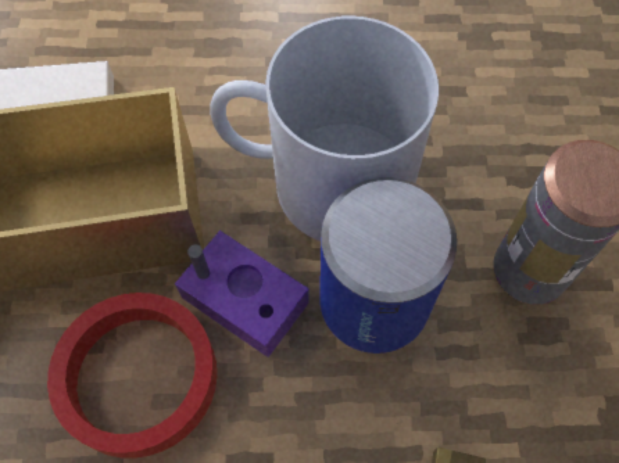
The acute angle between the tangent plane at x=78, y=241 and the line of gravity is 0 deg.
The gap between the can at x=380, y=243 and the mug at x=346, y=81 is 0.2 inches.
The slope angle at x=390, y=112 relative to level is 90 deg.
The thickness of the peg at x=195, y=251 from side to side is 0.3 inches.
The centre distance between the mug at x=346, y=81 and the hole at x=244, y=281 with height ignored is 4.3 inches.
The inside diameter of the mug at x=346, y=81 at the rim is 3.8 inches.
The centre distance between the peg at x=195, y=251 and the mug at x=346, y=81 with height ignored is 4.8 inches.
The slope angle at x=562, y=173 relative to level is 0 deg.
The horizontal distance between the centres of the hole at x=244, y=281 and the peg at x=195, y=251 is 1.1 inches.
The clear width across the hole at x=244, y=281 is 0.9 inches.
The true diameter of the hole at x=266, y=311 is 0.4 inches.
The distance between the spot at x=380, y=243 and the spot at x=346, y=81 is 6.0 inches.
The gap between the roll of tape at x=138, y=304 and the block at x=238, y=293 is 0.3 inches.
